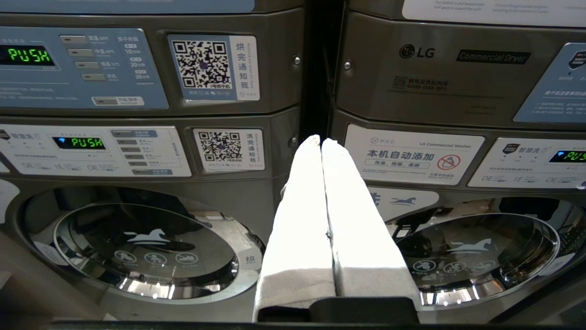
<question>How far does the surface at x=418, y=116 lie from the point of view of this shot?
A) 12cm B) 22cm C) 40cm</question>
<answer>C)</answer>
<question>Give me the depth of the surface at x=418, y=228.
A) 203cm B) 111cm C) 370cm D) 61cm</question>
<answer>D)</answer>
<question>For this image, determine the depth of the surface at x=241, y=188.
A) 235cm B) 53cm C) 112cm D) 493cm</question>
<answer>B)</answer>
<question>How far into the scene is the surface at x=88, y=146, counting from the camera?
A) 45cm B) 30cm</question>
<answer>A)</answer>
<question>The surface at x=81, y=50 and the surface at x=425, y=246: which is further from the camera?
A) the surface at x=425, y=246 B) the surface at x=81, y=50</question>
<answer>A)</answer>
